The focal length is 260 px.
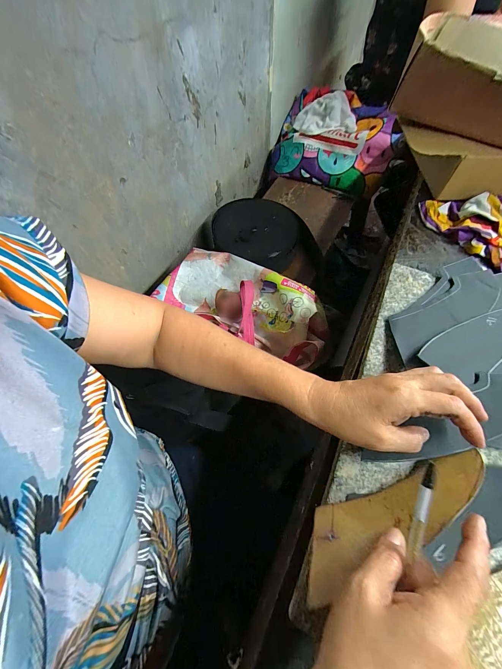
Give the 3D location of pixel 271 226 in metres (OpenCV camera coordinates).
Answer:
(0.052, -0.277, 0.675)

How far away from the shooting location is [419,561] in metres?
0.19

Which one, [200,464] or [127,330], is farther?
[200,464]

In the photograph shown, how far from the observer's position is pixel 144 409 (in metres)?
0.40

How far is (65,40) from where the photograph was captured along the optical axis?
0.34m

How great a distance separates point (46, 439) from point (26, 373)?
54 millimetres

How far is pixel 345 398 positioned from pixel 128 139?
0.54 meters

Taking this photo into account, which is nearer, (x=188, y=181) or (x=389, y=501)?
(x=389, y=501)

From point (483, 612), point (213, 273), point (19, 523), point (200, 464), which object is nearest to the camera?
point (19, 523)

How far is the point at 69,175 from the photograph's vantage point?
395 mm

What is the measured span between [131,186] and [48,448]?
1.539ft

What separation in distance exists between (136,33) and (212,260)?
0.35m

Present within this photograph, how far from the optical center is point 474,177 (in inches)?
16.64

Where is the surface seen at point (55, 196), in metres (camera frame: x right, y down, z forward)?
(-0.287, -0.203, 0.388)

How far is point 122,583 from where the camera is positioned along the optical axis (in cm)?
24.5

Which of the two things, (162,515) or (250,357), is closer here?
(250,357)

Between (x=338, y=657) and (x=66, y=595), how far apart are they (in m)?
0.20

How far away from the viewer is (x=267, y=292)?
0.55m

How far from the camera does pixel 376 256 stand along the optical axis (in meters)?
1.30

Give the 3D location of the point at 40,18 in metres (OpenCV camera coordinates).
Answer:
(-0.243, -0.365, 0.305)

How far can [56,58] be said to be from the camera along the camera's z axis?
13.27 inches

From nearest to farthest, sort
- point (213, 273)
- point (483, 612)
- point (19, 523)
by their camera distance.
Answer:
point (19, 523)
point (483, 612)
point (213, 273)

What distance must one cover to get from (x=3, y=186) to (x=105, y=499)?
399mm
